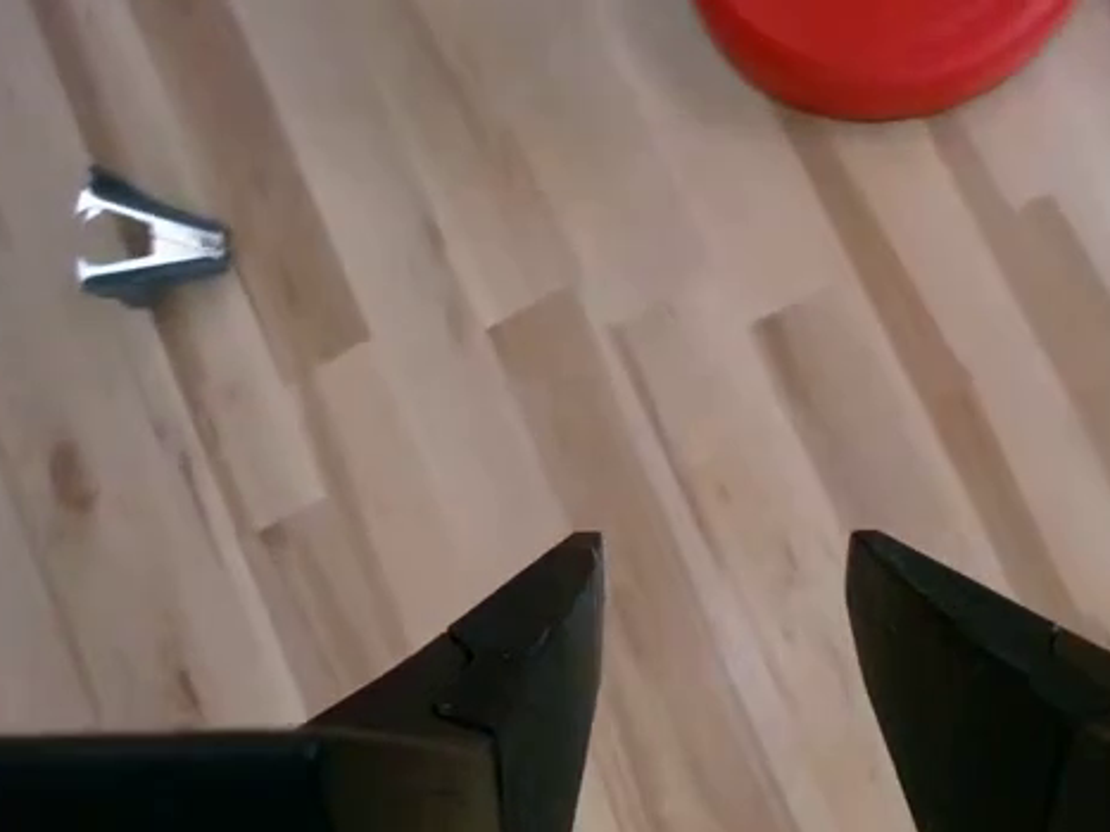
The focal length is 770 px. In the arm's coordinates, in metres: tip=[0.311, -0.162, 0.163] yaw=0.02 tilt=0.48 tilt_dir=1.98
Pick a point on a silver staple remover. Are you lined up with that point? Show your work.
Silver staple remover: at (160, 238)
Going straight down, the gripper lands at: (786, 520)
Gap right in the picture: about -0.245 m
Gap up in the picture: about 0.111 m
Picture right, in the arm's axes = (cos(yaw), sin(yaw)) = (cos(0.02), sin(0.02)) = (1.000, 0.020)
Picture up, in the arm's axes = (-sin(yaw), cos(yaw)) = (-0.020, 1.000)
Move = gap right * picture right + gap up * picture up = -0.245 * (1.000, 0.020) + 0.111 * (-0.020, 1.000) = (-0.247, 0.106) m
Goal = tip + move = (0.311, -0.162) + (-0.247, 0.106) = (0.064, -0.056) m
Distance to move = sqrt((-0.247)^2 + 0.106^2) = 0.269 m
Lined up (within 0.02 m)? 0.269 >= 0.02, so no
